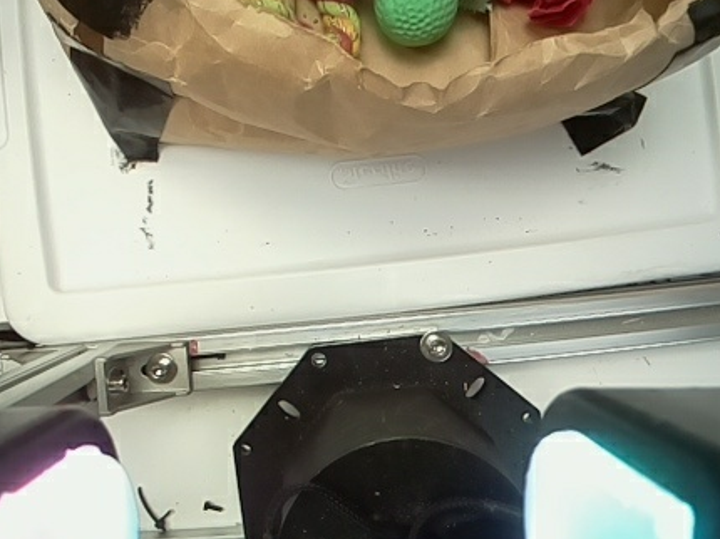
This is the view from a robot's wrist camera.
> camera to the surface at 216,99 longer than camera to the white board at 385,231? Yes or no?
no
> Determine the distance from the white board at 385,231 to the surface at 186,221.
They're about 11.0 centimetres apart.
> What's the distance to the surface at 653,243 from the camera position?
Roughly 29.7 centimetres from the viewpoint.
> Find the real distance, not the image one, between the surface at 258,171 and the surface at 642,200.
About 20.5 centimetres apart.
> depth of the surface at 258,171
About 29.8 centimetres from the camera.
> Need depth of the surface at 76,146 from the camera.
That's 29.4 centimetres.
